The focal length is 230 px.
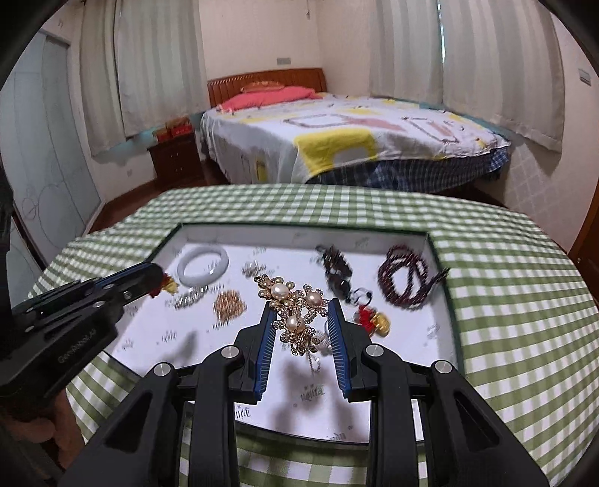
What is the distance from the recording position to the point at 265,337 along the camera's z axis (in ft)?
0.291

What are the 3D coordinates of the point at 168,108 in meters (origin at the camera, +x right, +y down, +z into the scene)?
(-1.323, -1.401, 1.658)

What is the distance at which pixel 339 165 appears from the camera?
51.5cm

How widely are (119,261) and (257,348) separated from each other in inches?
14.61

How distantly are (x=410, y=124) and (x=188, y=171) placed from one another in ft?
6.366

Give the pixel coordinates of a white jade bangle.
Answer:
(203,265)

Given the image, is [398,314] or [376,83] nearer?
[398,314]

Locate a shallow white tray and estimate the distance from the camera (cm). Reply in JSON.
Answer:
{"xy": [431, 240], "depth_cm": 22.4}

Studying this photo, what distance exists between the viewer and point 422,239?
0.238 m

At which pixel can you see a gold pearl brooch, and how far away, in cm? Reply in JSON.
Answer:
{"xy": [296, 311], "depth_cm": 12.6}

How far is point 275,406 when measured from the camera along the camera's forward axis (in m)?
0.146

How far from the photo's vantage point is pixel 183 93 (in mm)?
1647

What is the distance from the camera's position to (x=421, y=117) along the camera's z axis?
0.861 meters

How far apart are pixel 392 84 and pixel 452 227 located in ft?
6.088

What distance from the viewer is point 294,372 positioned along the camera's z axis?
0.168 metres

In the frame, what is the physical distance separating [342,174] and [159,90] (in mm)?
2250

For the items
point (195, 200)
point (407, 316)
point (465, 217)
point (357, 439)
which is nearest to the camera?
point (357, 439)

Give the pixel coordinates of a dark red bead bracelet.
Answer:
(406, 277)

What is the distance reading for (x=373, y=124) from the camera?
596 mm

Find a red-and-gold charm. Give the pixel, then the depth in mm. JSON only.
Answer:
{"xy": [374, 318], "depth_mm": 189}

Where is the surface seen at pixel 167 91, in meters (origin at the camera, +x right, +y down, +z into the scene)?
(-1.319, -1.558, 1.557)

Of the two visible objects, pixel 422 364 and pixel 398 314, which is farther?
pixel 398 314
